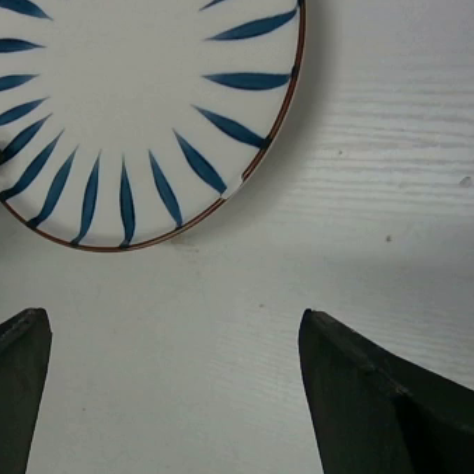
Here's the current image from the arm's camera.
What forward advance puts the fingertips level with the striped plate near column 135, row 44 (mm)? Approx. 191 millimeters.
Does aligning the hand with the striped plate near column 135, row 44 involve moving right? No.
